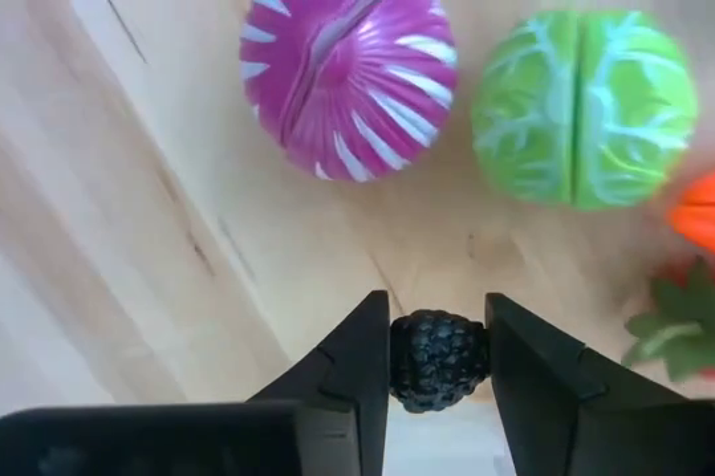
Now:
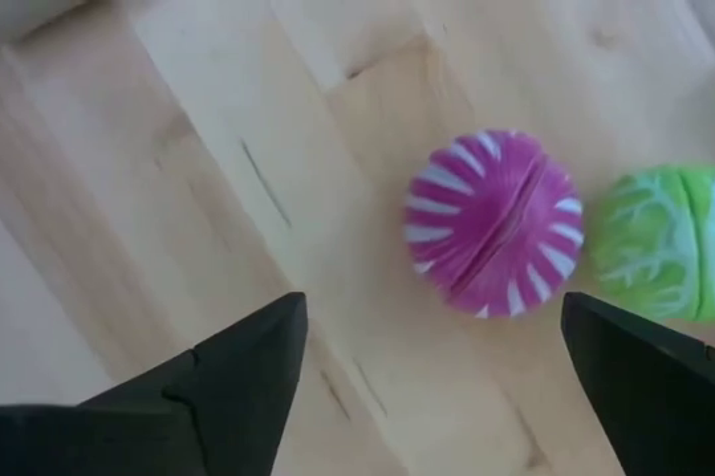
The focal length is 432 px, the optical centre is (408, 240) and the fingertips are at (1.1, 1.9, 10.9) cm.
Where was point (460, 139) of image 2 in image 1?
out of view
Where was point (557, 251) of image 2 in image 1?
[397, 101]
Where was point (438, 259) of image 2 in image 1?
[265, 101]
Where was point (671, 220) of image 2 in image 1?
[549, 76]
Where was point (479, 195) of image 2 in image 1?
[295, 19]
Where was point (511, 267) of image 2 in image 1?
[332, 112]
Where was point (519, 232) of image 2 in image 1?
[330, 67]
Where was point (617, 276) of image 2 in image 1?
[483, 143]
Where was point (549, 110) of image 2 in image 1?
out of view
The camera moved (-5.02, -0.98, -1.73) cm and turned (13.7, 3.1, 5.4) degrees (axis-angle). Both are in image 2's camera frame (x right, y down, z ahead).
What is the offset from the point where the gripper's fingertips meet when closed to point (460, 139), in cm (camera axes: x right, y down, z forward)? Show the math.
Match in image 1: out of view, so can't triangulate
Depth by eye ≈ 12.7 cm
Right of the camera = (x − centre x) × depth / focal length = (460 − 408) × 12.7 / 432 = 1.5 cm
Down from the camera = (y − centre y) × depth / focal length = (139 − 240) × 12.7 / 432 = -3.0 cm
Offset = (right, down, depth) − fingertips = (1.5, -3.0, 12.7) − (1.1, 1.9, 10.9) = (0.4, -4.9, 1.8) cm
Would closing now pinch that exact spot? no
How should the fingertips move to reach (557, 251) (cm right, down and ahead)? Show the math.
Match in image 1: (397, 101)
Lens distortion: small
Corrected for the turn = (397, 101) rotated by (-13.7, -3.1, -5.4) degrees = (367, 211)
Parallax in x = 367 − 557 = -190 px
Pixels from centre = 367 − 408 = -41 px
Depth = (focal length × move right − pixels from centre × move ahead) / parallax = (432 × (-5.02) − (-41) × (-1.73)) / (-190) = (-2168.64 − 70.93) / (-190) = -2239.57 / (-190) = 11.8 cm
Right of the camera = (x − centre x) × depth / focal length = (557 − 408) × 11.8 / 432 = 4.1 cm
Down from the camera = (y − centre y) × depth / focal length = (251 − 240) × 11.8 / 432 = 0.3 cm
Offset = (right, down, depth) − fingertips = (4.1, 0.3, 11.8) − (1.1, 1.9, 10.9) = (3.0, -1.6, 0.9) cm
Would closing now pinch that exact spot? maybe
